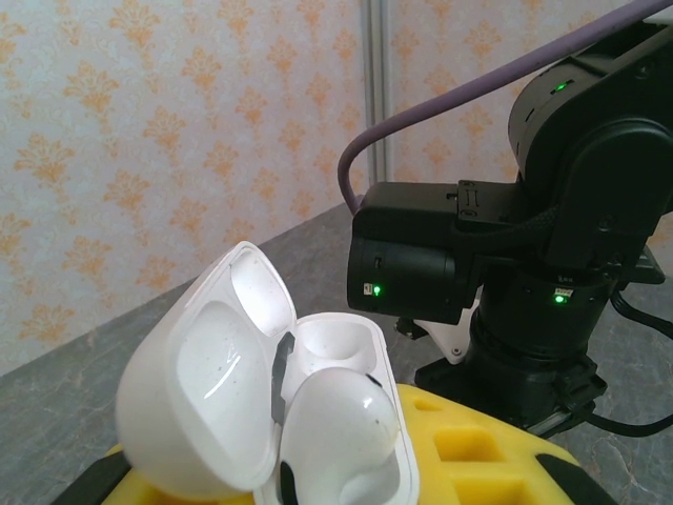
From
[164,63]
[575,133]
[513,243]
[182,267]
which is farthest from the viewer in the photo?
[182,267]

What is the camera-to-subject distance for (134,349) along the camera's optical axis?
500 millimetres

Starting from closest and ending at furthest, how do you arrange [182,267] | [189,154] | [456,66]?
[189,154] < [182,267] < [456,66]

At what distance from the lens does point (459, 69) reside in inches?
26.71

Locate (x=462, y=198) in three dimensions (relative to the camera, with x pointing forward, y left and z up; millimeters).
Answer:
(199, -63, 27)

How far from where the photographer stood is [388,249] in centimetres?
20.3

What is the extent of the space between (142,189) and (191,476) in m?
0.554

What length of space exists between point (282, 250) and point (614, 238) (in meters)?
0.566

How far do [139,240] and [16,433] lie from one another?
0.832ft

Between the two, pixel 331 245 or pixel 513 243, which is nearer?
pixel 513 243

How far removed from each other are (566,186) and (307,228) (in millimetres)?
617

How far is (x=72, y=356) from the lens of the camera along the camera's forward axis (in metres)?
0.498

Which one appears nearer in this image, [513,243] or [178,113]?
[513,243]

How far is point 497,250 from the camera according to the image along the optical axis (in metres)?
0.189

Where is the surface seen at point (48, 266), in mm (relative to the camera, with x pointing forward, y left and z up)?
(486, 335, -16)

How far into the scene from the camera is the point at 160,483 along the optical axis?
51 mm

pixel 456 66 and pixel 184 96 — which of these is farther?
pixel 456 66

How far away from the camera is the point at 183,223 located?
0.598 metres

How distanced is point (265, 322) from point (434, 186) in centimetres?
15.3

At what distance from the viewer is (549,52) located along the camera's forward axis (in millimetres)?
140

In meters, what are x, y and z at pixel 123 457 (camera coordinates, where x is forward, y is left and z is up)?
(0.064, 0.032, -0.032)

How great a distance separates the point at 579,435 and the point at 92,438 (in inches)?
17.59

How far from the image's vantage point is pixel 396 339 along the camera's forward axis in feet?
1.565
